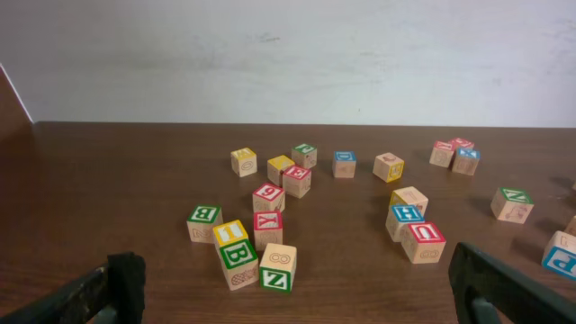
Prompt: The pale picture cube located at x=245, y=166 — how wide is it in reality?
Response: Maybe 3.8 cm.

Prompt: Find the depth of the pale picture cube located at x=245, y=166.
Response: I'd estimate 44.7 cm.

